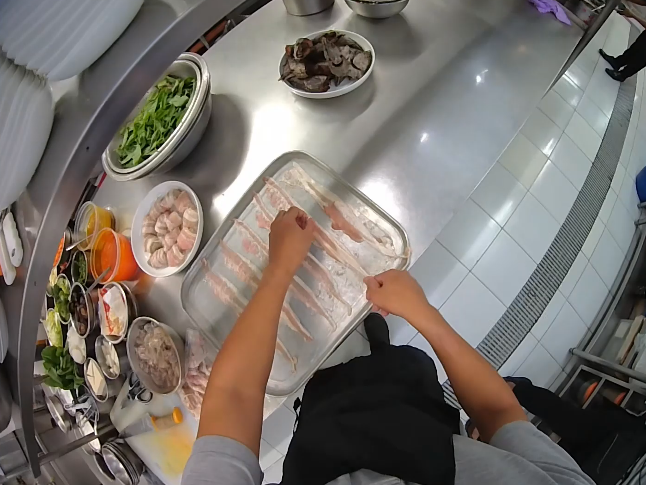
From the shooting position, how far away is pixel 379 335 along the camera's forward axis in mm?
1228

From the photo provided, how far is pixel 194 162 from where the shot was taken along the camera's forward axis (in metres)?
0.678

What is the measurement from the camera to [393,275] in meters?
0.473

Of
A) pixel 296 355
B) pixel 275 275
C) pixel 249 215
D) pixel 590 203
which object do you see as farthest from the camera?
pixel 590 203

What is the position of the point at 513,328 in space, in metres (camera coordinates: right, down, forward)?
(1.025, 0.460, 1.231)

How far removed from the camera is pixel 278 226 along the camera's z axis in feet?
1.671

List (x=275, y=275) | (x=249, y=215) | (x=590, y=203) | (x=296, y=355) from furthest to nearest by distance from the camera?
(x=590, y=203) > (x=249, y=215) > (x=296, y=355) > (x=275, y=275)

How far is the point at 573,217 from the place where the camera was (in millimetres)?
1181

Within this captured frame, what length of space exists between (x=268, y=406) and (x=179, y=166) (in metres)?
0.643

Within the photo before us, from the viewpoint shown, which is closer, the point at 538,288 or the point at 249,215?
the point at 249,215

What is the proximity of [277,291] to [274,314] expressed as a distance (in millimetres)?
36

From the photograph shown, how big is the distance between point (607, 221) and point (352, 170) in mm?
1730

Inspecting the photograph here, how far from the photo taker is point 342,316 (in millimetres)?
557

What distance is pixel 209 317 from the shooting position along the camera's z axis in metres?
0.598

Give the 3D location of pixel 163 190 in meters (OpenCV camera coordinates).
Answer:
(-0.410, -0.136, 0.635)

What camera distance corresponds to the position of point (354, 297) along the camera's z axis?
0.561m

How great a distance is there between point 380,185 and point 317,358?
1.255 feet

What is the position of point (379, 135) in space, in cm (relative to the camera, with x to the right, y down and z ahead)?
(12.3, -24.0, 59.8)

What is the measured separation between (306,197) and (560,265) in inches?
59.68

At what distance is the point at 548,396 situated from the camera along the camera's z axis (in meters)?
0.931

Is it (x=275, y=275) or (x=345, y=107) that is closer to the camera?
(x=275, y=275)

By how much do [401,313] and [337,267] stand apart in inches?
7.27
